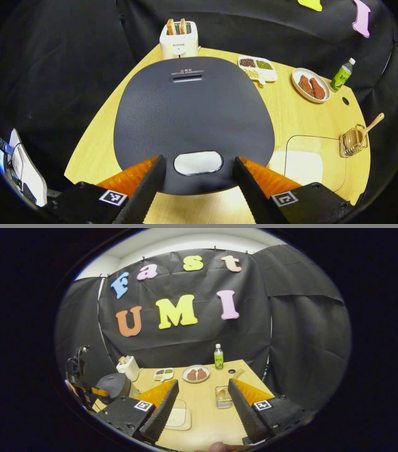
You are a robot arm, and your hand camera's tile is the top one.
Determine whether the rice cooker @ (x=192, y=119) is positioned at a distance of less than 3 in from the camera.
No
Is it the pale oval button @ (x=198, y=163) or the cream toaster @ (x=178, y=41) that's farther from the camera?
The cream toaster
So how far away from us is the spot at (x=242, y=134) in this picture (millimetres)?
162 mm
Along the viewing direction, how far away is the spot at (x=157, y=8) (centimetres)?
51.7 cm
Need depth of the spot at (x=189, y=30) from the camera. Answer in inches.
16.5 in
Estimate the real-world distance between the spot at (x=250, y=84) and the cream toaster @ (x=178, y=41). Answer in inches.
10.5 in
